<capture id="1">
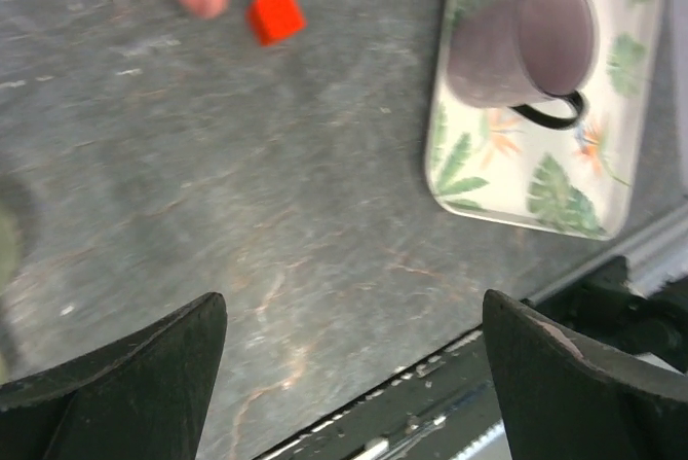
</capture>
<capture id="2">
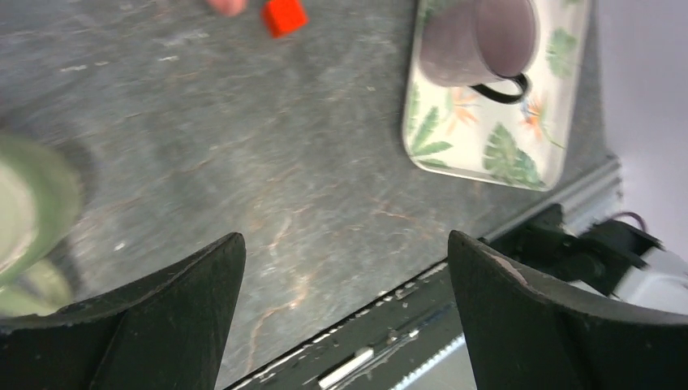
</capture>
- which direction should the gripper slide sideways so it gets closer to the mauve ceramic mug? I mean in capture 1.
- right
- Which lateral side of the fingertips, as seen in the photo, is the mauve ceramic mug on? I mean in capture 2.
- right
